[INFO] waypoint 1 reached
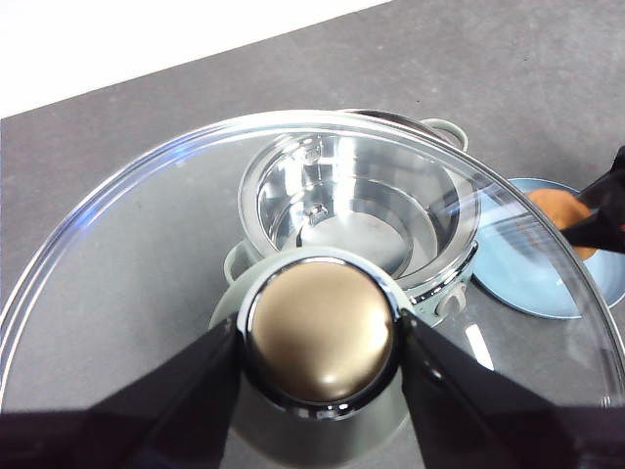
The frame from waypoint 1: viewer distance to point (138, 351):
493 mm
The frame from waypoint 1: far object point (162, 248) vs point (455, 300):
point (162, 248)
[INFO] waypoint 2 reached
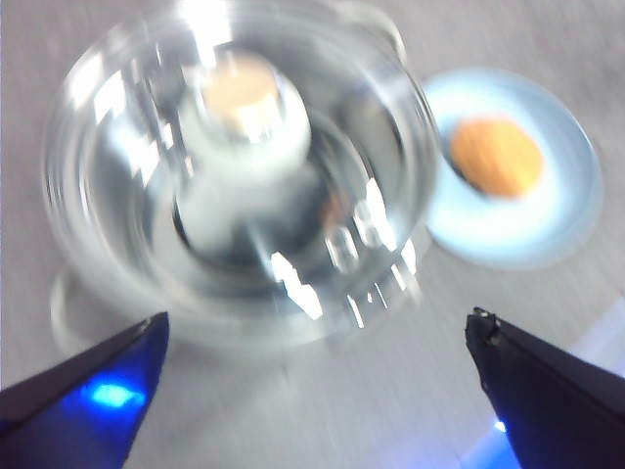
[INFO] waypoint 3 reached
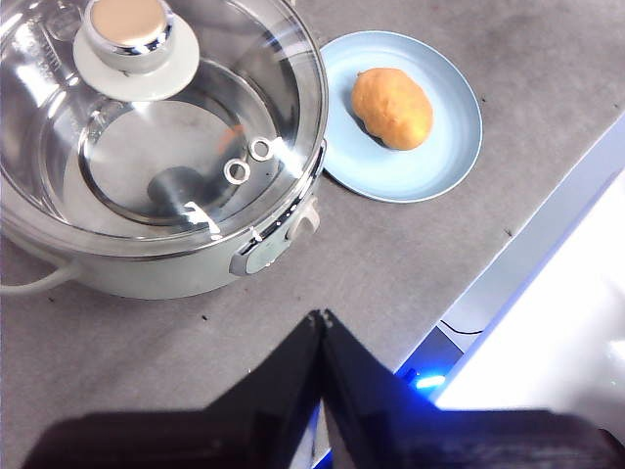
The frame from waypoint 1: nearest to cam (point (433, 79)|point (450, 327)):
point (450, 327)
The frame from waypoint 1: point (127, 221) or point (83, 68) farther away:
point (83, 68)
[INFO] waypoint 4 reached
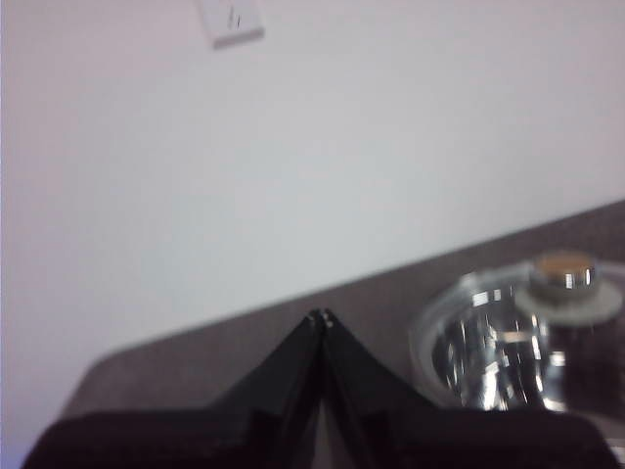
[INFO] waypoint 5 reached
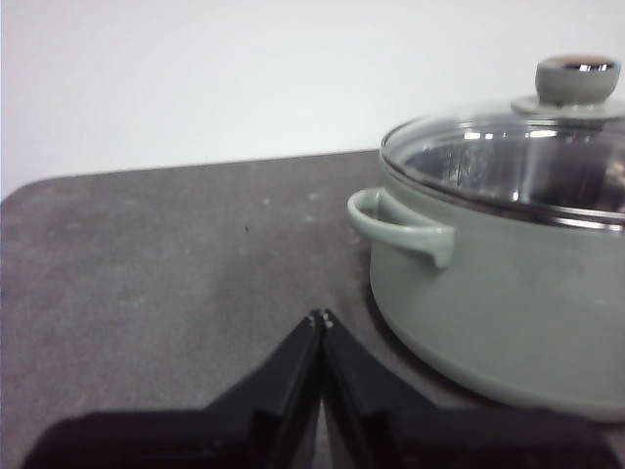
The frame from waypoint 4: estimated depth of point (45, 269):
763 mm
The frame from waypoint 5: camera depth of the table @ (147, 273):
447 mm
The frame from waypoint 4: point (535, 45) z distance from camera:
761 mm
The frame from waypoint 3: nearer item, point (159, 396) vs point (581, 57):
point (159, 396)
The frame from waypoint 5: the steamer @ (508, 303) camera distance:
226 mm
